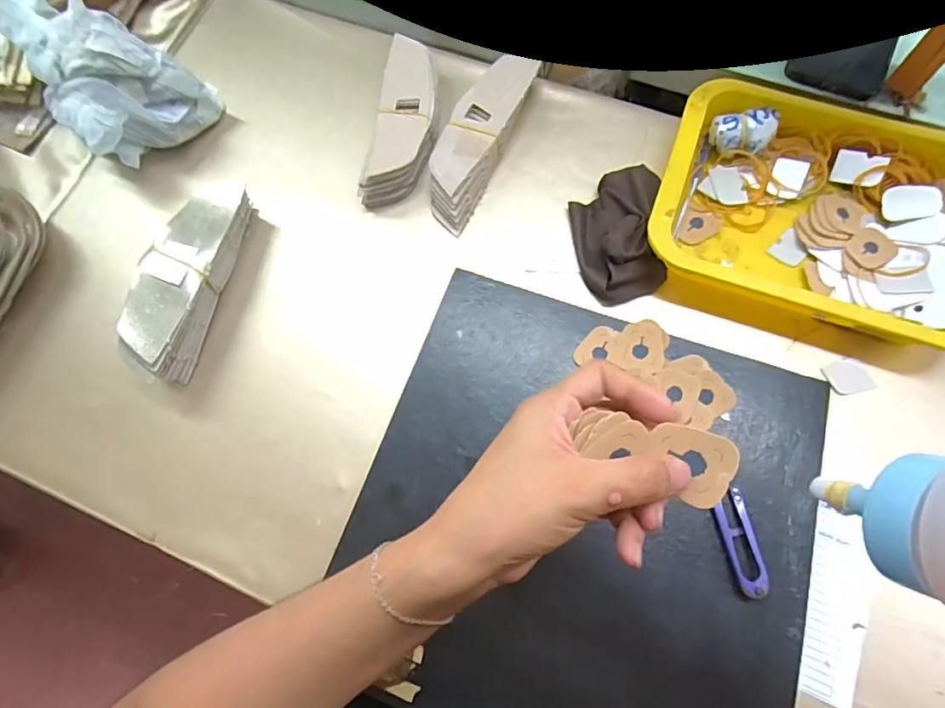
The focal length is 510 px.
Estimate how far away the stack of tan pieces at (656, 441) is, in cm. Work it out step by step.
Endpoints: (580, 416), (730, 485)
Real span ≈ 7.6 cm
Span in the image = sqrt((730 - 580)^2 + (485 - 416)^2) = 165 px
Depth = focal length * real span / span in the image = 510 * 7.6 / 165 = 23.5 cm
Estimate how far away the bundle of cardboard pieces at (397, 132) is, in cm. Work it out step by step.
Endpoints: (412, 39), (373, 210)
Real span ≈ 16.6 cm
Span in the image = sqrt((412 - 373)^2 + (210 - 39)^2) = 175 px
Depth = focal length * real span / span in the image = 510 * 16.6 / 175 = 48.4 cm
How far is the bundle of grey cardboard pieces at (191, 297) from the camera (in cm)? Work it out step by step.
Endpoints: (238, 188), (165, 381)
Real span ≈ 17.2 cm
Span in the image = sqrt((238 - 165)^2 + (381 - 188)^2) = 206 px
Depth = focal length * real span / span in the image = 510 * 17.2 / 206 = 42.6 cm
